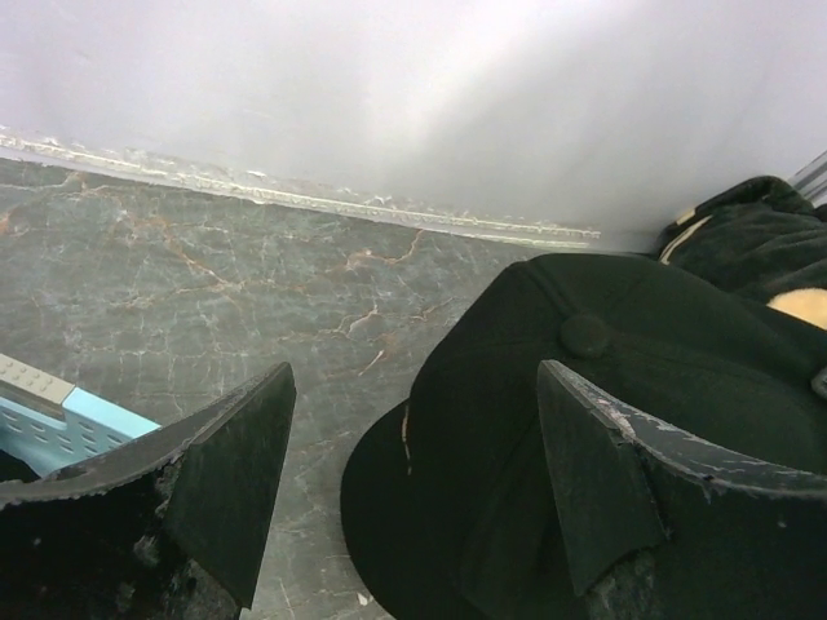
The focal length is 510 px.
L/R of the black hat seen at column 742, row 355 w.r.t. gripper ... Right
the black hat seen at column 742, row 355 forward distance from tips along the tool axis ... 0.8 in
